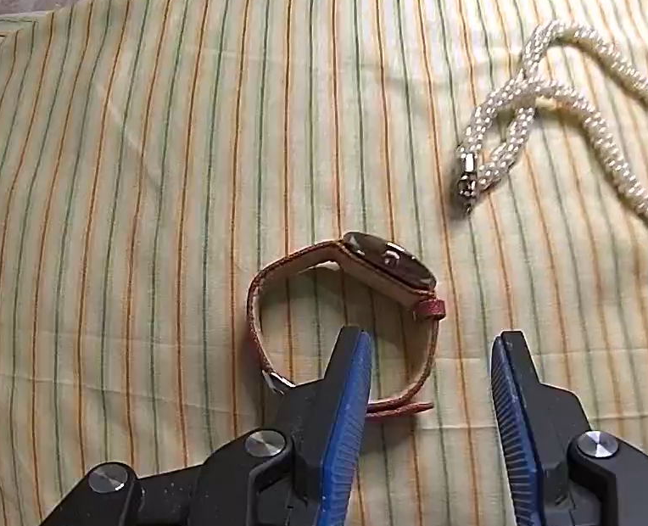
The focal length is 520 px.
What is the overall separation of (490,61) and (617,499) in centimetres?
18.3

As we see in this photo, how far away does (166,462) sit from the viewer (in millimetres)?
155

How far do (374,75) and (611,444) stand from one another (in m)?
0.161

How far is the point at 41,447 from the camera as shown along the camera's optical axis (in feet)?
0.503

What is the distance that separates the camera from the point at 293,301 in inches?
6.68

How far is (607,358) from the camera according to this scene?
163mm

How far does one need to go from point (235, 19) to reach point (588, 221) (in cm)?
16.5

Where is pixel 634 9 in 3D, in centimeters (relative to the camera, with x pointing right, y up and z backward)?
(15.4, 12.9, -21.0)

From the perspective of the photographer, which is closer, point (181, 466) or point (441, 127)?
point (181, 466)

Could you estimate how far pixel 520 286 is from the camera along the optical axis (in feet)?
0.562

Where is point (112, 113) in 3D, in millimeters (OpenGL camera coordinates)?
(-85, 55, -187)

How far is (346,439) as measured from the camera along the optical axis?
8.9 centimetres

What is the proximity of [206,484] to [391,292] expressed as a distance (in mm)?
98

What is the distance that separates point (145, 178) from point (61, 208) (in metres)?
0.035

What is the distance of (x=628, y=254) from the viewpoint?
0.569 feet

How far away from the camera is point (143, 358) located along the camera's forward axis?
0.536ft

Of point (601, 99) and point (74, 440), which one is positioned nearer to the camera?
point (74, 440)

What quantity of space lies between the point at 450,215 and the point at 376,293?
3.9 cm

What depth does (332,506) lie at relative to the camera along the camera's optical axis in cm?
7.5

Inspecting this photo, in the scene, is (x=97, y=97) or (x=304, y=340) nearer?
(x=304, y=340)

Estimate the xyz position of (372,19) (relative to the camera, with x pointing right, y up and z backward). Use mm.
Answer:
(18, 101, -201)
